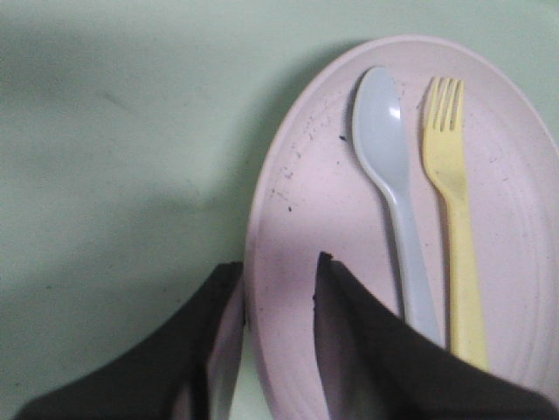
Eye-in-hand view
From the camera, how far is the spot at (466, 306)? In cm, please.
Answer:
20.4cm
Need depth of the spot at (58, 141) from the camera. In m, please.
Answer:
0.136m
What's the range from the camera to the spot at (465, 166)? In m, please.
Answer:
0.219m
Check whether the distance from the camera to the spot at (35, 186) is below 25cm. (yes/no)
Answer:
Yes
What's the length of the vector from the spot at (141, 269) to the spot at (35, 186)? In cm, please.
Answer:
4.1cm
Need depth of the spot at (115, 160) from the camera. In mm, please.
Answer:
143mm
